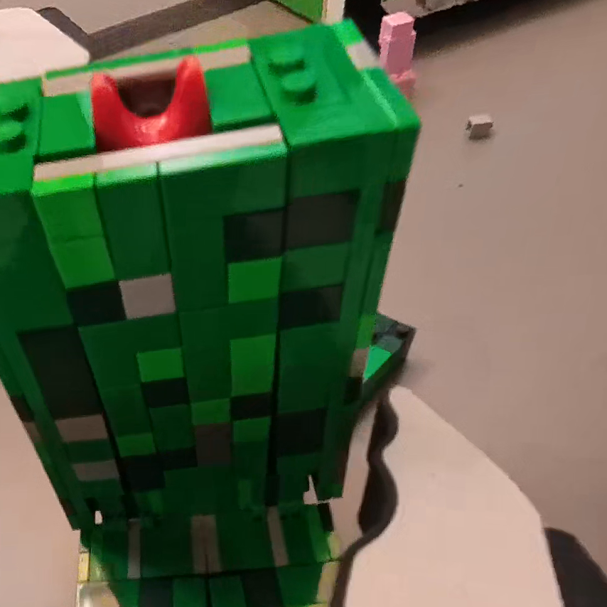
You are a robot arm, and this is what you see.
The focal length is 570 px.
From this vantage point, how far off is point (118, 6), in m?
It's roughly 0.518 m from the lens.
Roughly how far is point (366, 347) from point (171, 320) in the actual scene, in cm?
Around 3.6 cm.
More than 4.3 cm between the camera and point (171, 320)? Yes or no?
yes
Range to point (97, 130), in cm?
Roughly 8.2 cm.
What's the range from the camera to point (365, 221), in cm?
Looks like 8.9 cm.
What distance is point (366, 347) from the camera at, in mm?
I'd estimate 108 mm.
